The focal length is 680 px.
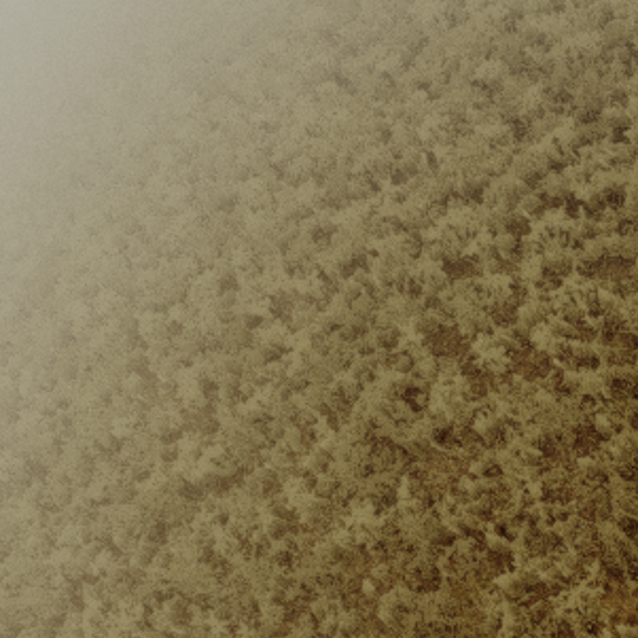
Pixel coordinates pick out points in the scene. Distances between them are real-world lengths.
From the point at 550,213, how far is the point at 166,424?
609 centimetres

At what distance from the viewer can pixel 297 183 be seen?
12334 millimetres

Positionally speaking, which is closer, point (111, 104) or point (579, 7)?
point (579, 7)

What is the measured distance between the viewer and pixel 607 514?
23.5ft

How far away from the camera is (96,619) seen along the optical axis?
880 cm

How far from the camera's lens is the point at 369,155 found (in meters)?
10.7

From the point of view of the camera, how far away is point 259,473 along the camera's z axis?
9.06 meters

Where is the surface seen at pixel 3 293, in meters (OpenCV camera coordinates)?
(-7.15, -0.55, 14.45)

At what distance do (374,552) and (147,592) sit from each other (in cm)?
303

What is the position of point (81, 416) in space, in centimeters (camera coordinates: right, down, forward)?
(-404, 162, 1127)

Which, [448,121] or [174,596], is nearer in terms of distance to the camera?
[174,596]

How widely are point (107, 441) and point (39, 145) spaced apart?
1306 centimetres

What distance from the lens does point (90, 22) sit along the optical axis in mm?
23670

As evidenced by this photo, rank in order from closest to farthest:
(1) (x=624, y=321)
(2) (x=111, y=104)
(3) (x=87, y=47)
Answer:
(1) (x=624, y=321) < (2) (x=111, y=104) < (3) (x=87, y=47)

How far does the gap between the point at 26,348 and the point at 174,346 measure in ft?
15.4

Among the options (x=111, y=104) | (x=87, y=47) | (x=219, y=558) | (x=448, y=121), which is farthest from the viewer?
(x=87, y=47)

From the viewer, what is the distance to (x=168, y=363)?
35.9ft

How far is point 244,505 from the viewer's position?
8.59 meters

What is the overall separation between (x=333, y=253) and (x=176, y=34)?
1138 centimetres

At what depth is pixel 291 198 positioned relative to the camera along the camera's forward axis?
11.7 m

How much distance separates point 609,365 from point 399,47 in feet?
23.9

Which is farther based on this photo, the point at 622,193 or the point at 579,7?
the point at 579,7

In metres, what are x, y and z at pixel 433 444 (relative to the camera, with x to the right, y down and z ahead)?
(1.16, 1.30, 8.06)
